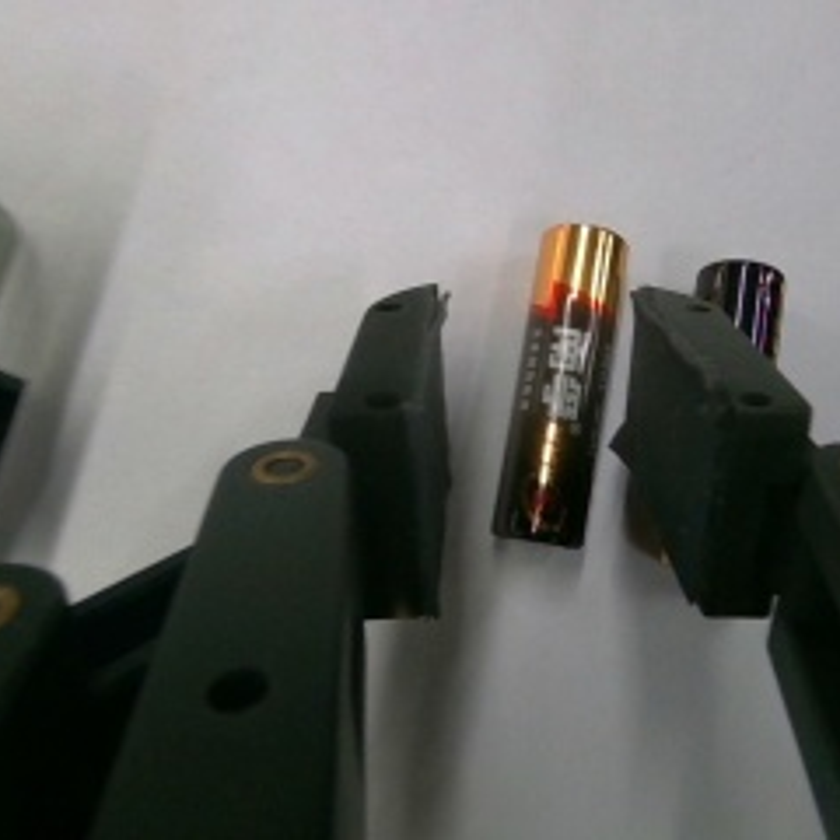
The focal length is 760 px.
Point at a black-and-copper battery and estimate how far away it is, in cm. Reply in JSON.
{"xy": [558, 383], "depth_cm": 11.3}
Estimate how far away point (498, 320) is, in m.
0.127
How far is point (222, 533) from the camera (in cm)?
6.8
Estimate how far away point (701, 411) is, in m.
0.084
